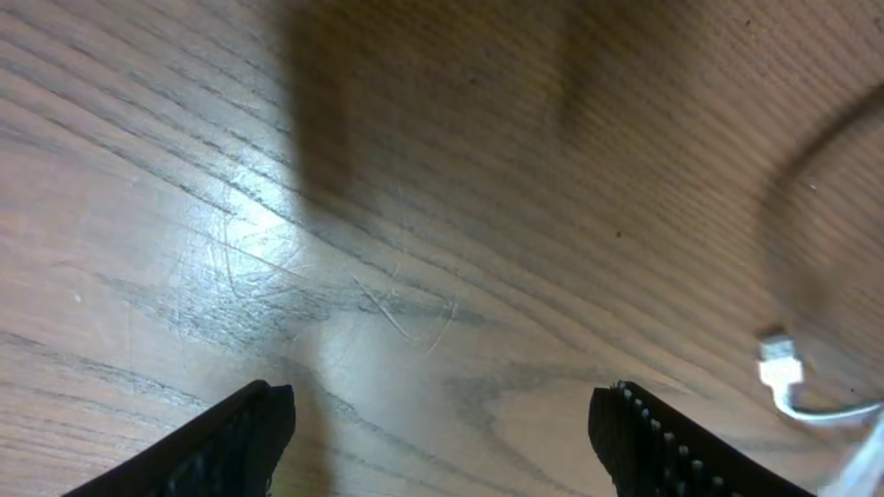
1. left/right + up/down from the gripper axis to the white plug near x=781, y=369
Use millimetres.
Go 157 millimetres right and 69 millimetres down.
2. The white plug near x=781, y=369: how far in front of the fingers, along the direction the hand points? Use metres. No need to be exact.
Approx. 0.09 metres.
